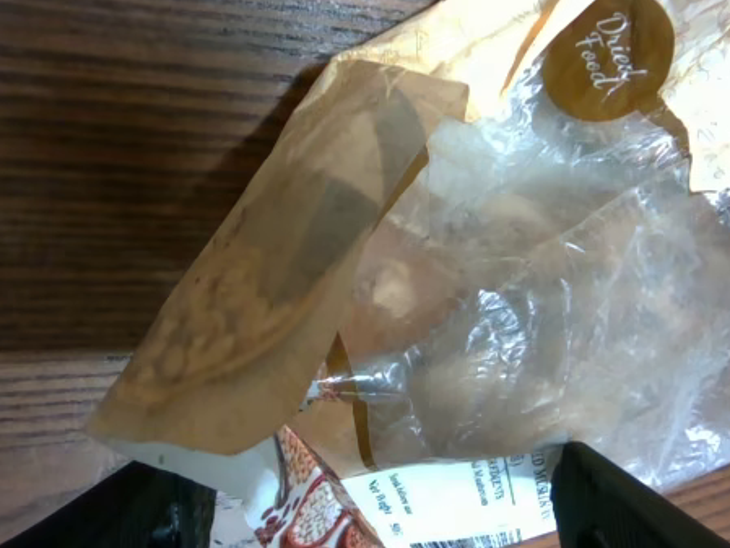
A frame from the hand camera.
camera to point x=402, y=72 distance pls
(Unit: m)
Depth: 0.103 metres.
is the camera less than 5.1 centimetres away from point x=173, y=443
Nope
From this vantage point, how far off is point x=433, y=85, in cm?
About 10.5 centimetres from the camera.
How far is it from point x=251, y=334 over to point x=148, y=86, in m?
Around 0.052 metres, point to point.
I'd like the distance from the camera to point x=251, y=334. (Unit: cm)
Roughly 7.8 centimetres from the viewpoint.
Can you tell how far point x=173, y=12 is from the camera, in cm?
Somewhere near 9.4 centimetres.
